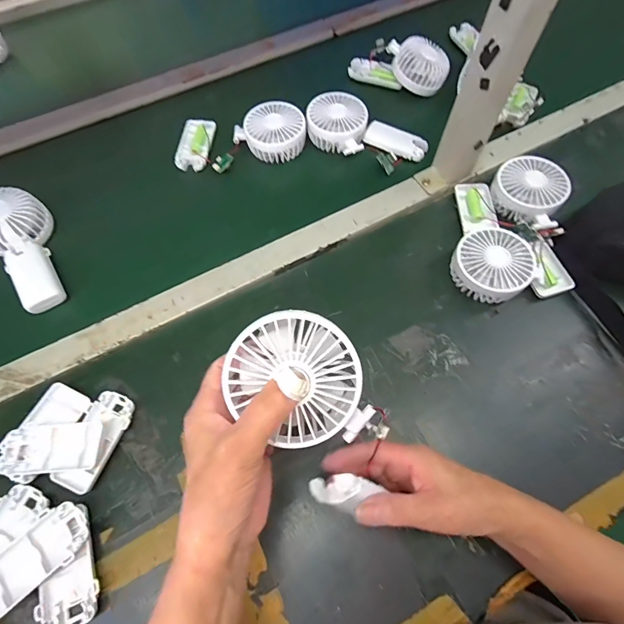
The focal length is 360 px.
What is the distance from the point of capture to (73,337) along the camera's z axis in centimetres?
42.2

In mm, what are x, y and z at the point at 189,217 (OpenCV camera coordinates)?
(-219, -169, 651)

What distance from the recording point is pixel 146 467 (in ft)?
1.213

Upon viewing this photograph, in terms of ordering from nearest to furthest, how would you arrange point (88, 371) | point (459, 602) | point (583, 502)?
1. point (459, 602)
2. point (583, 502)
3. point (88, 371)

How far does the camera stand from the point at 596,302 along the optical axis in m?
0.418

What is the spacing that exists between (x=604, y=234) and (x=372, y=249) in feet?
0.890

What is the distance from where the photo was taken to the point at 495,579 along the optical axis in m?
0.319

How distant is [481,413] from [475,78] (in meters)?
0.357

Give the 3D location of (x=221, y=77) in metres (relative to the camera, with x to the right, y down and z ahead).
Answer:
(-0.156, -0.403, 0.628)

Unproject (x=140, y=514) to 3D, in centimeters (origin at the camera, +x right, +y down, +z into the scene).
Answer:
(-16.8, 19.8, 35.1)

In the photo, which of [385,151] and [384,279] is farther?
[385,151]

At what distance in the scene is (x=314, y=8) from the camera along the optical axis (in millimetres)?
874

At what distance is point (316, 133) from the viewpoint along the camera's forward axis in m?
0.523

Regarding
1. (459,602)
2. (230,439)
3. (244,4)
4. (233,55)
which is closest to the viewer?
(230,439)

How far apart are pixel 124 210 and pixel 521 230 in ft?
1.961

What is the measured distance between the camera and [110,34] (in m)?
0.912

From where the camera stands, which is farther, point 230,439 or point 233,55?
point 233,55

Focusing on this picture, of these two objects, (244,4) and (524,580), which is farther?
(244,4)

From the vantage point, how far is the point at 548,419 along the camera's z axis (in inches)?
14.90

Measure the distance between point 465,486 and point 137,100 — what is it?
71.8cm

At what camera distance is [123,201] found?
23.98 inches

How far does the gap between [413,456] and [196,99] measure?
0.628 meters

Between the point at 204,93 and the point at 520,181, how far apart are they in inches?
20.07
